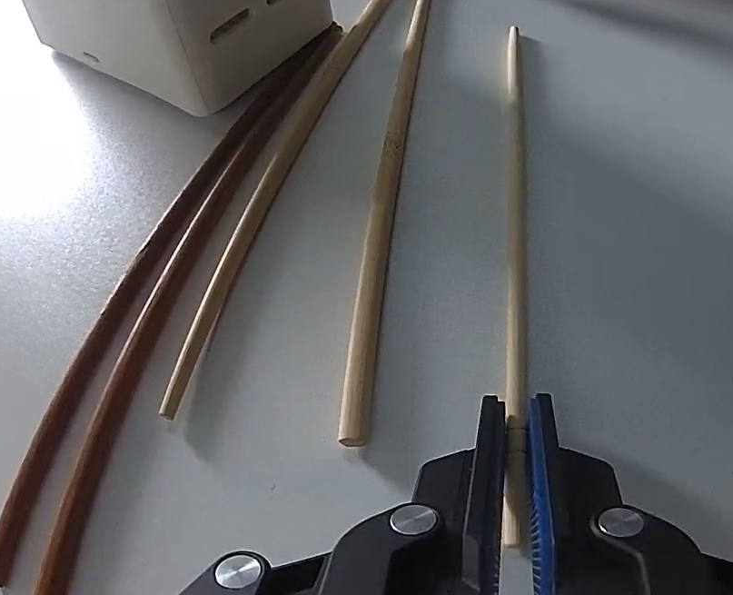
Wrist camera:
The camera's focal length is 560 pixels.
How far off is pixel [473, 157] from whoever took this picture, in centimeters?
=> Estimated at 19 centimeters.
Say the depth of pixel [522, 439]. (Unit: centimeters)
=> About 13 centimeters from the camera.
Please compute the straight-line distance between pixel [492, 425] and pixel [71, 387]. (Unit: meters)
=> It's about 0.13 meters.
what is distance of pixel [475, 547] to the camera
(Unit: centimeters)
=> Approximately 9 centimeters.
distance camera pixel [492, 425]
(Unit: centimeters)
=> 12 centimeters.
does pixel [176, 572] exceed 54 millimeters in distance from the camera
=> yep
